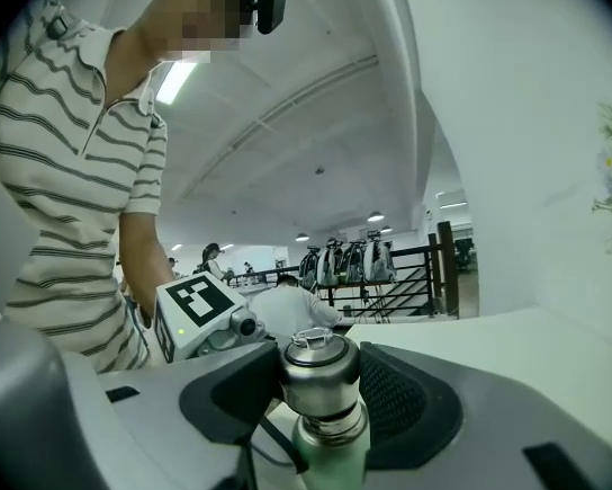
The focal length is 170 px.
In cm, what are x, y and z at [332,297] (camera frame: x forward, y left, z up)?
(233.4, -37.6, -75.8)

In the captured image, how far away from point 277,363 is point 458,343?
0.421 meters

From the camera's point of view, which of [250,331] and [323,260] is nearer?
[250,331]

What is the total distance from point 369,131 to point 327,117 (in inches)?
33.16

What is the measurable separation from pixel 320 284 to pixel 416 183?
2541mm

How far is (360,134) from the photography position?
113.44 inches

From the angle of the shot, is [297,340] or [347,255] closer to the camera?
[297,340]

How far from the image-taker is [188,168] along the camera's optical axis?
3083 millimetres

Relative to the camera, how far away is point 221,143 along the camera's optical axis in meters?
2.689

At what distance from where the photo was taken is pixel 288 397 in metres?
0.077

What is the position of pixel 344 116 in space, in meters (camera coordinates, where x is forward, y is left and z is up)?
(2.556, -0.635, 2.238)

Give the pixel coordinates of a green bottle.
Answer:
(331, 460)

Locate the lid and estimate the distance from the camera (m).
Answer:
(320, 373), 0.073 m

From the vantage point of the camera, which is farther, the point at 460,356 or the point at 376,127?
the point at 376,127

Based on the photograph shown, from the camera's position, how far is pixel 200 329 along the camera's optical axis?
11.8cm

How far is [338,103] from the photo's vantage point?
2.306 meters

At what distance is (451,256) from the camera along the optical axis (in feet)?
5.395

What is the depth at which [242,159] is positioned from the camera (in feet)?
10.604

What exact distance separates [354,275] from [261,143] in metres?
2.884
